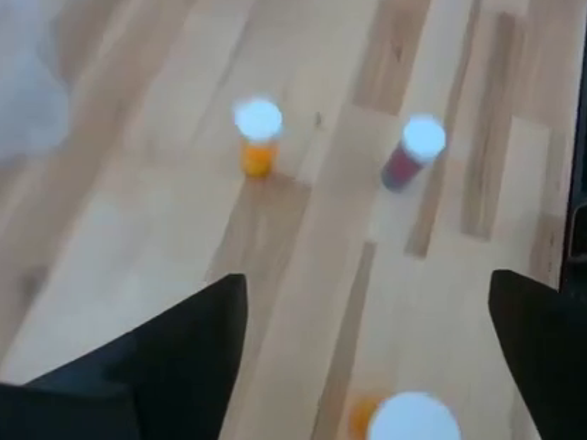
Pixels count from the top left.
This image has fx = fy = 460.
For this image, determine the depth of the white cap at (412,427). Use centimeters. 22.1 cm
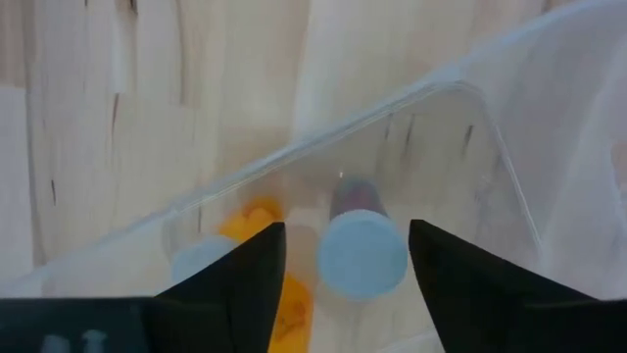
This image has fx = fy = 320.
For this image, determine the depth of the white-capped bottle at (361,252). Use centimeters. 8.5 cm
